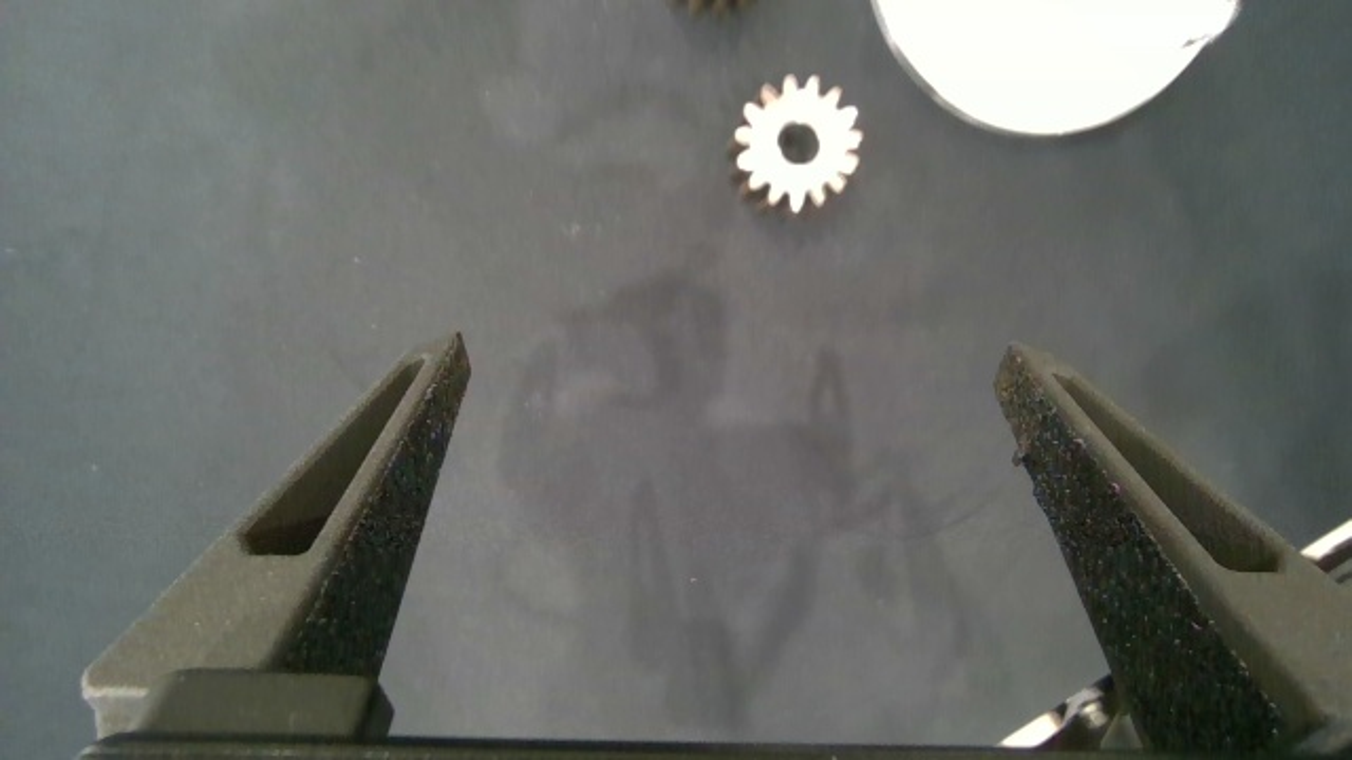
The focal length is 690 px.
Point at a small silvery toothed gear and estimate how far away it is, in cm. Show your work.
Location: (795, 140)
Edges: (738, 128), (857, 158)
Size in the image = √((857 - 738)² + (158 - 128)²) = 123 px
True size ≈ 4.2 cm
Distance = focal length × true size / size in the image = 690 × 4.2 / 123 = 23.6 cm
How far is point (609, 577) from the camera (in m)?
0.270
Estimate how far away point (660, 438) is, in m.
0.265
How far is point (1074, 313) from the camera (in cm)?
27.3
